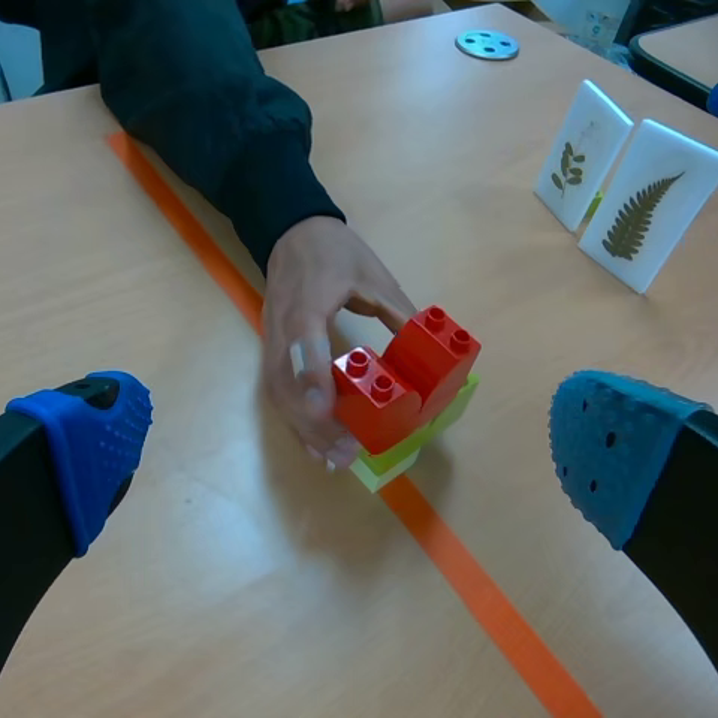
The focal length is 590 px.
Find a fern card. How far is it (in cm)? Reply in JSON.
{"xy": [642, 205], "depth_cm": 41.6}
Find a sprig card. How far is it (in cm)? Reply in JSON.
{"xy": [572, 156], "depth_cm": 47.2}
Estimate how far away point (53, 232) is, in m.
0.42
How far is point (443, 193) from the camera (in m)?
0.49
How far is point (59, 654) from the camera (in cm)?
26.1
